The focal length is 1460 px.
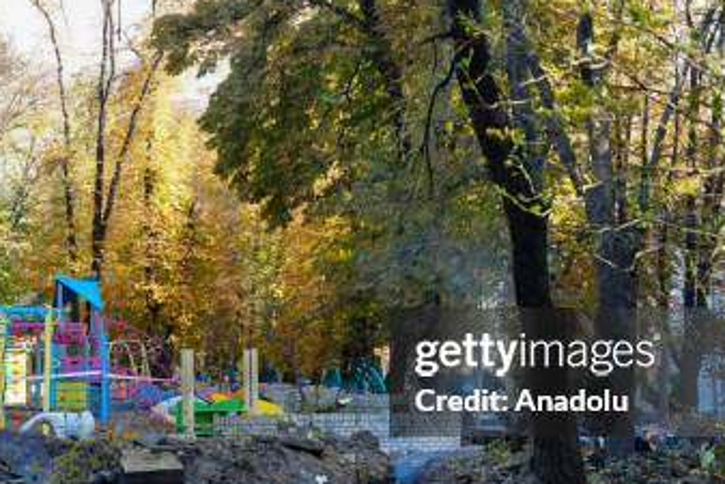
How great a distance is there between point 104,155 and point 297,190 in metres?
16.1

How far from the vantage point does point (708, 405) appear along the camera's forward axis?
839 inches

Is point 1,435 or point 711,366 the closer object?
point 1,435

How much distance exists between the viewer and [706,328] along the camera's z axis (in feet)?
68.1

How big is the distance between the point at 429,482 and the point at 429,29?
8.65 metres

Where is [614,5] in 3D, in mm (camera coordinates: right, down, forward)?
(931, -878, 5469)

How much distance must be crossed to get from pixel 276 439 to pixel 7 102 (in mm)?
30097

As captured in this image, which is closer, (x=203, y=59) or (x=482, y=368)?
(x=482, y=368)

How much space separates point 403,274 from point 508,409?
6051 mm

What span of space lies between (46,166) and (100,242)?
4.35 metres

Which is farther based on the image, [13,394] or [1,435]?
[13,394]

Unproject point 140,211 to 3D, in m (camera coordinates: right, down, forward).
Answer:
(-6.23, -0.85, 40.78)

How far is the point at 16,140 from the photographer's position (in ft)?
157

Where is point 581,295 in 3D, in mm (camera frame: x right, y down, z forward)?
(3595, 882, 24254)

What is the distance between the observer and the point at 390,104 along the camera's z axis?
879 inches

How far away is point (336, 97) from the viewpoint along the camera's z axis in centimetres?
2081

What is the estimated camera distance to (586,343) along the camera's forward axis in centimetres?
1680

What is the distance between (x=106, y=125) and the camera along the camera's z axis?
1582 inches

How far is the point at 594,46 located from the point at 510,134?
1.37 meters

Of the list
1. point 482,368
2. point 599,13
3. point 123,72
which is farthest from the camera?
point 123,72

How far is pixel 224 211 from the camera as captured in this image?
43.0 metres

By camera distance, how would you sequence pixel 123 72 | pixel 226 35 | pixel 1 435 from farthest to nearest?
pixel 123 72
pixel 226 35
pixel 1 435

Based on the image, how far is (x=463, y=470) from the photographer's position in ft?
46.9
